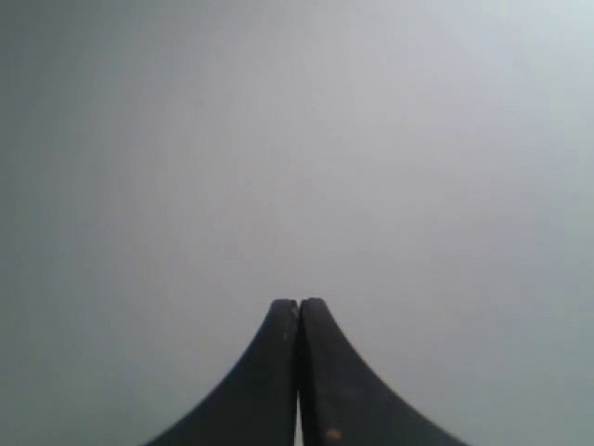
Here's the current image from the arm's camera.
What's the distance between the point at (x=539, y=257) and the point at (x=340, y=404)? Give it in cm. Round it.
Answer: ~52 cm.
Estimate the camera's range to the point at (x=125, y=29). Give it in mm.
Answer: ~587 mm.
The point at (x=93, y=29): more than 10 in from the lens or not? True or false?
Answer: True.
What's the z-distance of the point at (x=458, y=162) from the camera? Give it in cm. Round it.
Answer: ~53 cm.
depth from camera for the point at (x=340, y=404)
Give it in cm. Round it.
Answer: ~7 cm.
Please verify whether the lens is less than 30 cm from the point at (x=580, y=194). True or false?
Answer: False.
